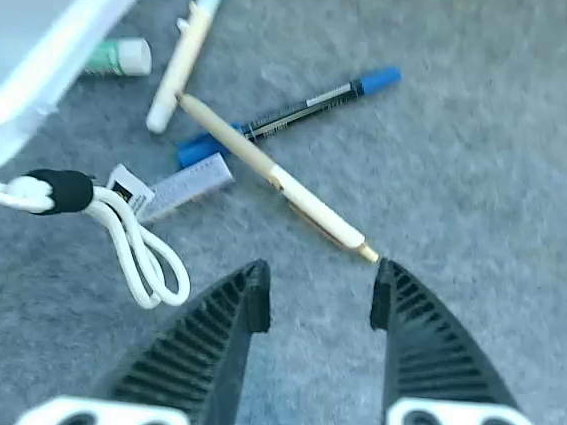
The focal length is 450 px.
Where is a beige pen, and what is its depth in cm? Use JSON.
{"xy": [273, 176], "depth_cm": 24.7}
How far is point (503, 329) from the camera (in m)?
0.26
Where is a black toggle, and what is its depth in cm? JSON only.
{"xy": [61, 189], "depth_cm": 15.3}
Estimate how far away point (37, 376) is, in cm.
23.9
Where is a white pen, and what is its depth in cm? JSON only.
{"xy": [194, 37], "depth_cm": 26.6}
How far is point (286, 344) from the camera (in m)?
0.25
